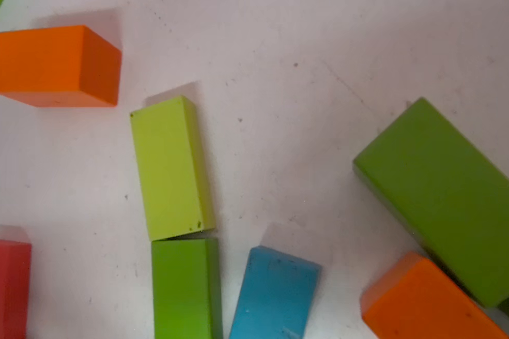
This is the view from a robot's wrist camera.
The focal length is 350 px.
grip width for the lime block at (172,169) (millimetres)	32
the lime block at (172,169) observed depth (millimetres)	161
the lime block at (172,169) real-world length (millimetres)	59
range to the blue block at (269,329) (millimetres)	147
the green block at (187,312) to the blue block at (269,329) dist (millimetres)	38
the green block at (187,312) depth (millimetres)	158
